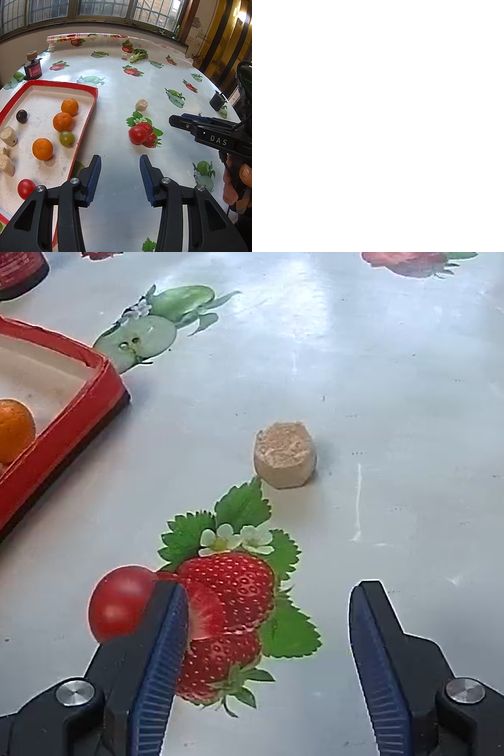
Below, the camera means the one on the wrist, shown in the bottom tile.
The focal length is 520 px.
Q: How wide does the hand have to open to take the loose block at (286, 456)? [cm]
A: Around 2.5 cm across.
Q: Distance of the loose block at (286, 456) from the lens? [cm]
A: 20.5 cm.
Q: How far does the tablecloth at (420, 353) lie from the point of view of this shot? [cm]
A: The camera is 24.8 cm from the tablecloth at (420, 353).
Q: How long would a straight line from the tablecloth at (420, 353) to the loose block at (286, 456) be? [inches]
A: They're about 3.8 in apart.
